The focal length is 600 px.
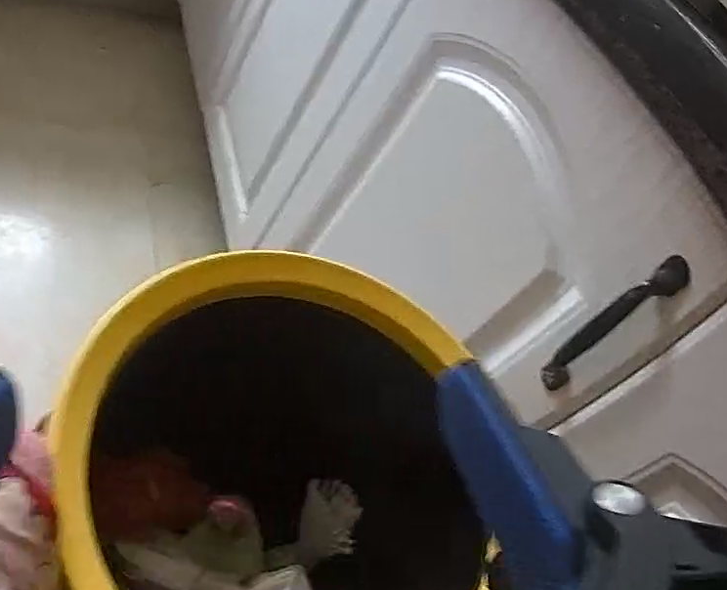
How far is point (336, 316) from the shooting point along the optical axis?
374 mm

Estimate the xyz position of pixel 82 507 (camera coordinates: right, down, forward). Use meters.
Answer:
(-0.109, 0.090, 0.216)

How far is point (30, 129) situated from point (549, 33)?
92.7cm

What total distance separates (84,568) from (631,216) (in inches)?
13.53

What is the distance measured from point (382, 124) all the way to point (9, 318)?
58.5 cm

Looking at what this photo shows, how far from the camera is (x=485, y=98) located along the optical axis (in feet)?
1.490

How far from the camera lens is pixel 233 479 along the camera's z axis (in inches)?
17.53

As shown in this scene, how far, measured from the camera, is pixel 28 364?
2.393ft

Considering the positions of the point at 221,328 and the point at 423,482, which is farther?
the point at 423,482

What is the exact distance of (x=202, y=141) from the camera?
3.730 ft

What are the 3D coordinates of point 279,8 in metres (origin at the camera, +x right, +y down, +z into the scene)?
(-0.107, -0.407, 0.784)

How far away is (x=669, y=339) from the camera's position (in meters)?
0.322

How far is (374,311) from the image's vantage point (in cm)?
37.3

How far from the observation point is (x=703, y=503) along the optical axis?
0.292 metres

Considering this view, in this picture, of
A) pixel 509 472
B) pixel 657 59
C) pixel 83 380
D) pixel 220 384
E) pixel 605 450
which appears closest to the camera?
pixel 509 472

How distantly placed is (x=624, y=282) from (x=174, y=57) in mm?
1196

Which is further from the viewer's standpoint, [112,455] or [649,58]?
[112,455]

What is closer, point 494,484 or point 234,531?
point 494,484

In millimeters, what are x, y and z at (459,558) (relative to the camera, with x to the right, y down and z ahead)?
(66, 161, 345)

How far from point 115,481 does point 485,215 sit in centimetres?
32.9

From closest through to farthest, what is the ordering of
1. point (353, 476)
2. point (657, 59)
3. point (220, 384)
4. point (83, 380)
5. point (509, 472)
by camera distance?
point (509, 472) < point (83, 380) < point (657, 59) < point (220, 384) < point (353, 476)

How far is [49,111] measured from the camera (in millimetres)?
984

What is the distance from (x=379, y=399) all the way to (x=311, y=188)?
350mm
